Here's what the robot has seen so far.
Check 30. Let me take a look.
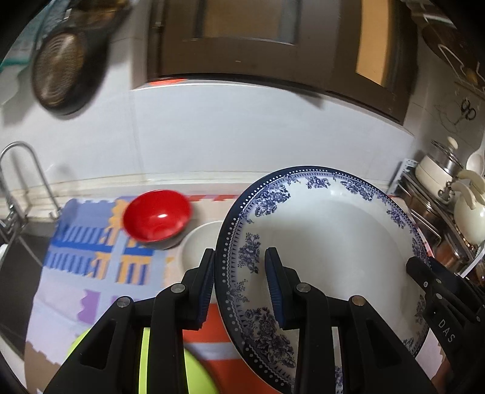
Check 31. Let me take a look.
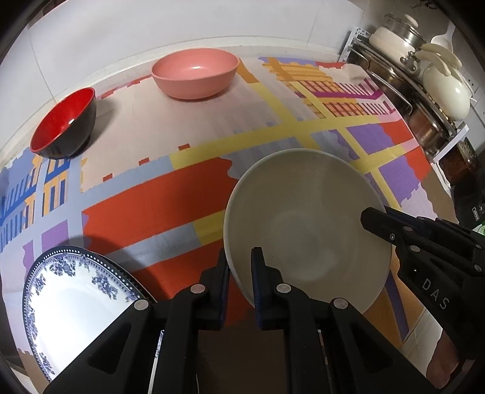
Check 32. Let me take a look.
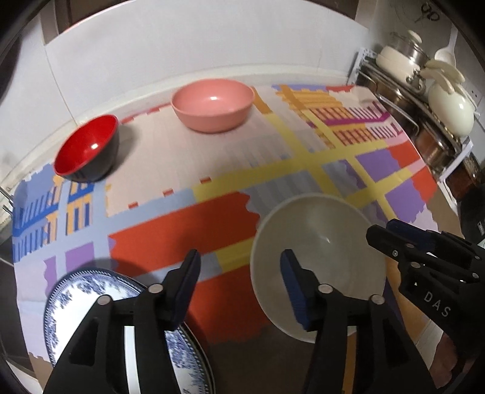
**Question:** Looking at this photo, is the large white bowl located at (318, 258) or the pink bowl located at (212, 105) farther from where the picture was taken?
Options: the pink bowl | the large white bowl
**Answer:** the pink bowl

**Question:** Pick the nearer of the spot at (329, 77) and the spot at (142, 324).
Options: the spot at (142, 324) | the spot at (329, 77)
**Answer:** the spot at (142, 324)

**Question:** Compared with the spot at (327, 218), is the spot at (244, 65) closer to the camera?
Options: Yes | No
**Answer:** No

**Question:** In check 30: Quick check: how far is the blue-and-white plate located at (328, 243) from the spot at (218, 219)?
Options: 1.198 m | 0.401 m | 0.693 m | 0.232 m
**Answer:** 0.232 m

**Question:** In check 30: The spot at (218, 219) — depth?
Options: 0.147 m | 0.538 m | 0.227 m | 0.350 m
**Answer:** 0.350 m

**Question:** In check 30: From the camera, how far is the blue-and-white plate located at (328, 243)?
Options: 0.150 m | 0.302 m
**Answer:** 0.150 m

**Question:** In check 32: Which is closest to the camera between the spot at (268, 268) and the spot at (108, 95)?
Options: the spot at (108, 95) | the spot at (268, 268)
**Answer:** the spot at (268, 268)

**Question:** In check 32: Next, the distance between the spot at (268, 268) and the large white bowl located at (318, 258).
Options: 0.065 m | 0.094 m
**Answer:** 0.065 m

